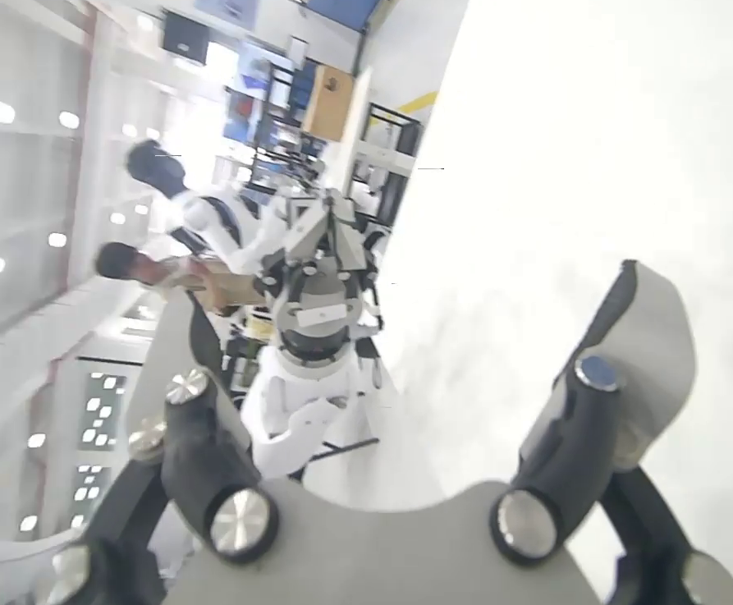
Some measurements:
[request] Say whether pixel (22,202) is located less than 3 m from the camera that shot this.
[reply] no
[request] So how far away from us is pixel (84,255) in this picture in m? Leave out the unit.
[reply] 5.8
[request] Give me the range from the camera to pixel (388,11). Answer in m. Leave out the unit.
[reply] 3.4
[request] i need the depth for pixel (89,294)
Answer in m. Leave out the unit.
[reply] 5.5
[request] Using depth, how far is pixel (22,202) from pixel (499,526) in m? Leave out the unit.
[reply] 6.7
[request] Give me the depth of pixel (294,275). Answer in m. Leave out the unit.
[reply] 0.3
